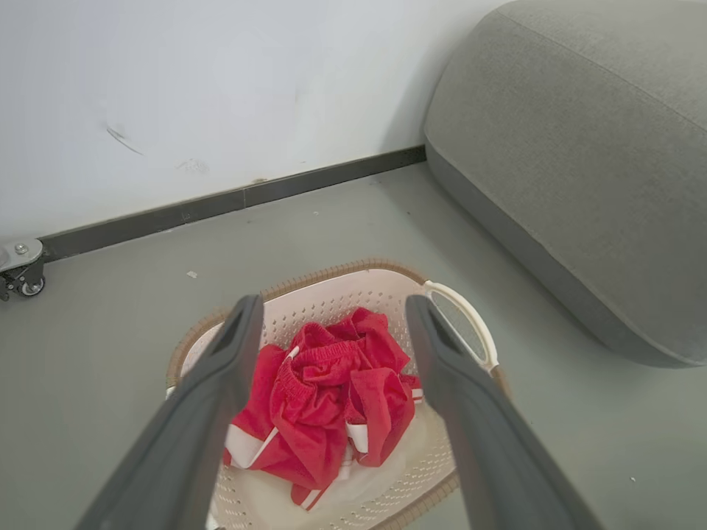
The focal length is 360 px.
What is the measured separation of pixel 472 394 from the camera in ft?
0.242

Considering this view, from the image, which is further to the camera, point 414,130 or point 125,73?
point 414,130

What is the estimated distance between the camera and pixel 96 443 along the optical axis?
1.273 ft

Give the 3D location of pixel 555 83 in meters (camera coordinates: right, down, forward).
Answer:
(0.258, -0.232, 0.454)

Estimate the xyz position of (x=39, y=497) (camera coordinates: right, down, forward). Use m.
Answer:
(-0.324, 0.242, 0.348)

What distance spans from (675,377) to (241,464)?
0.659 metres

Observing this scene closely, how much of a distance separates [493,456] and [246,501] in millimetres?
380

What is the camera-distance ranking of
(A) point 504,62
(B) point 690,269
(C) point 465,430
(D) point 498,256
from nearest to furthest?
1. (C) point 465,430
2. (B) point 690,269
3. (A) point 504,62
4. (D) point 498,256

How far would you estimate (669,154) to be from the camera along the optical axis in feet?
1.241

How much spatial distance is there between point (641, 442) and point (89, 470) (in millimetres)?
692

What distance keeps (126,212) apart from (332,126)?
35.8 cm

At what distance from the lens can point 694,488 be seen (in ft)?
1.533

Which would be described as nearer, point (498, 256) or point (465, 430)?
point (465, 430)

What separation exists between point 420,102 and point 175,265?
0.521m

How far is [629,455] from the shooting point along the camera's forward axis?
1.586 feet

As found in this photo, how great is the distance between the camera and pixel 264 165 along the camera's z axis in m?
0.604

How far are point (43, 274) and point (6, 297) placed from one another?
0.051 meters

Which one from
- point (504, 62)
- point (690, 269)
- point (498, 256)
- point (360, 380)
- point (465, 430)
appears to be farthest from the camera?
point (498, 256)

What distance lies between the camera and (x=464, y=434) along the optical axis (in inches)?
2.74

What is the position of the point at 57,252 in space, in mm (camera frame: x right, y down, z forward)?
(-442, -19, 514)

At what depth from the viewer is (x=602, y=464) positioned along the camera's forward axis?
471 millimetres

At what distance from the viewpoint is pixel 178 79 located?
0.435 meters

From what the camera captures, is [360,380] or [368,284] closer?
[360,380]
